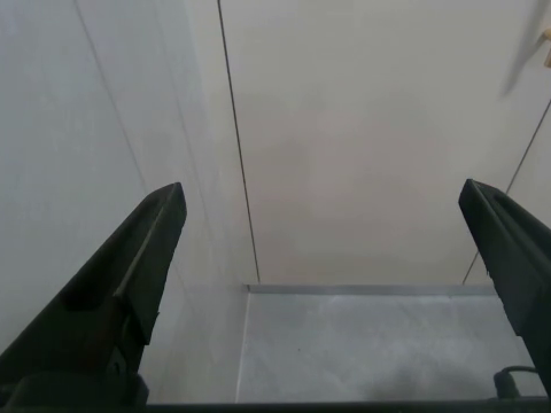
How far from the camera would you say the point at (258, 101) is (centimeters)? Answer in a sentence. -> I'd say 46.0 cm.
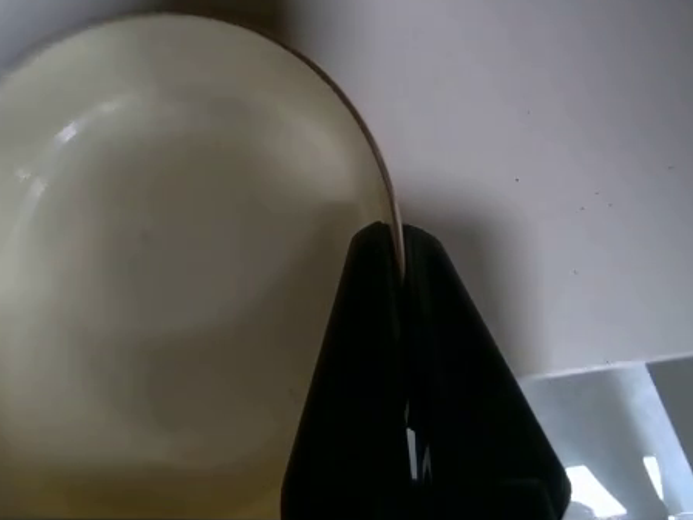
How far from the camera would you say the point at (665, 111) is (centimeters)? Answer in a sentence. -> I'd say 16.8 cm.
